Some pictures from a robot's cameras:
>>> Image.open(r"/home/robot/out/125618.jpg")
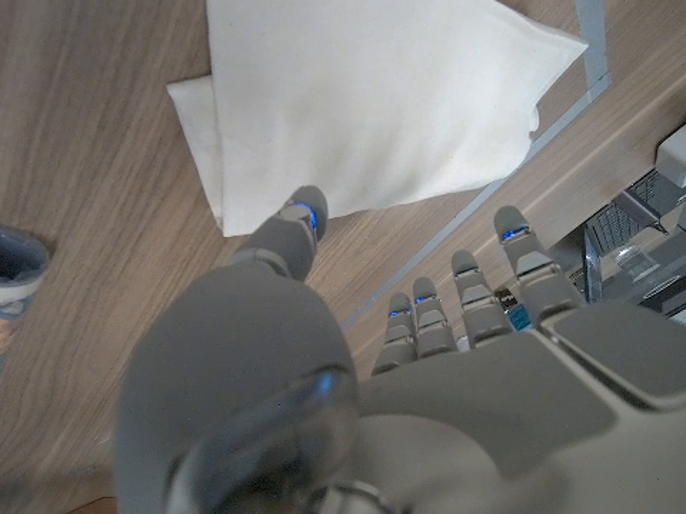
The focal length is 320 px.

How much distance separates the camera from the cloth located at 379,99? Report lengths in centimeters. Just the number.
21.1
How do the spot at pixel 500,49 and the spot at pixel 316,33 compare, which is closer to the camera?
spot at pixel 316,33
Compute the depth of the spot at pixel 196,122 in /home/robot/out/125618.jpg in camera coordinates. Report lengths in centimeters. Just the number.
18.8
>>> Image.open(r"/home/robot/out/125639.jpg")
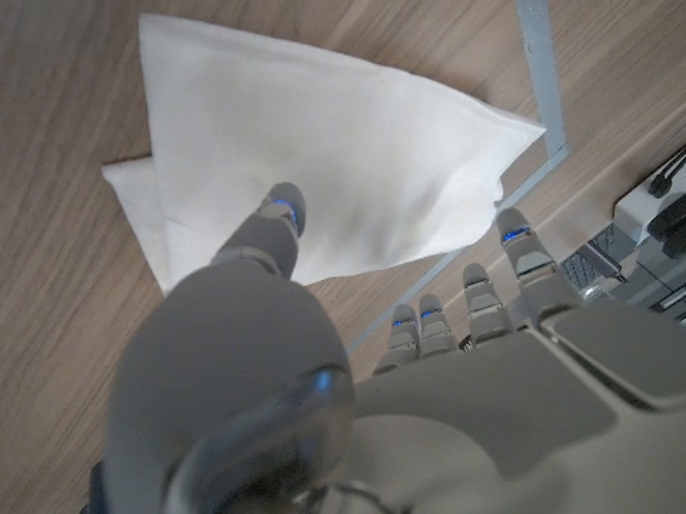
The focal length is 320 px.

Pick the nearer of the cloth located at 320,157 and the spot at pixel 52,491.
cloth located at 320,157
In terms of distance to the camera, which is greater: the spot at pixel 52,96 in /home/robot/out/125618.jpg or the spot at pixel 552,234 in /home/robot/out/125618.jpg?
spot at pixel 552,234 in /home/robot/out/125618.jpg
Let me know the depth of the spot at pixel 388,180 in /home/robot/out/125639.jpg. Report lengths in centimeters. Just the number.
21.3
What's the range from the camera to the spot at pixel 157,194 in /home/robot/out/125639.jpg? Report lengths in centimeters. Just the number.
17.1
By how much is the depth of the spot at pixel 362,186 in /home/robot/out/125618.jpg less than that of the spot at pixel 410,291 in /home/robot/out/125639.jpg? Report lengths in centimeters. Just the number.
12.2
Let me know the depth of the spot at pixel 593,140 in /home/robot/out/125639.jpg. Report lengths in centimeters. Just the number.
31.4
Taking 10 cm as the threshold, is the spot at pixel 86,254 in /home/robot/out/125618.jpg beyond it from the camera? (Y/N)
Y.
